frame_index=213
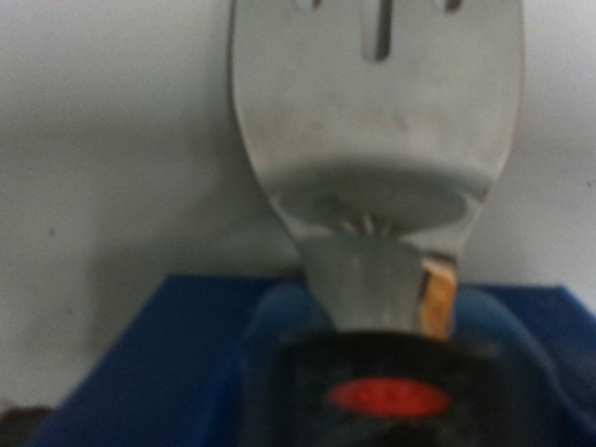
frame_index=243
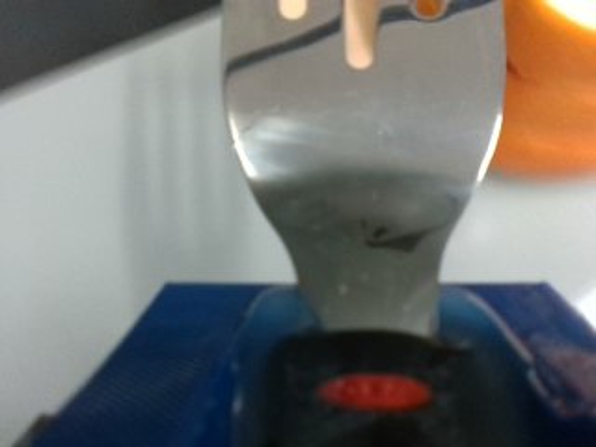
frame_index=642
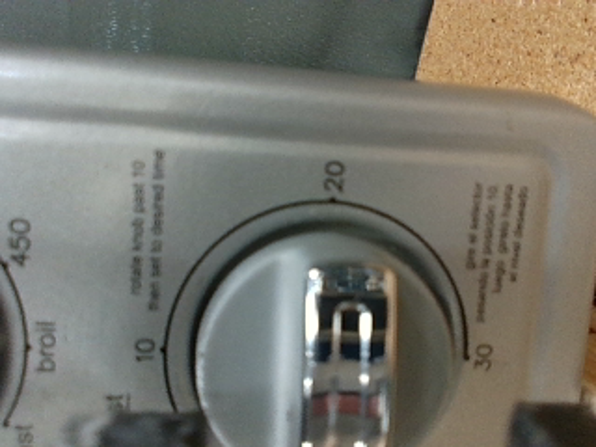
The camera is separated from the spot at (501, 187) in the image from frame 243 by 19.9 cm.
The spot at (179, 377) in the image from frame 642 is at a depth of 7.9 cm.
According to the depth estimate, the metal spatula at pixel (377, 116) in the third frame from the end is 7.8 cm from the camera.
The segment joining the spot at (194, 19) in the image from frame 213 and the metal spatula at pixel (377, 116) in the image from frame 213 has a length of 3.4 cm.
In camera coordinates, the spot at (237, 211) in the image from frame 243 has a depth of 19.0 cm.
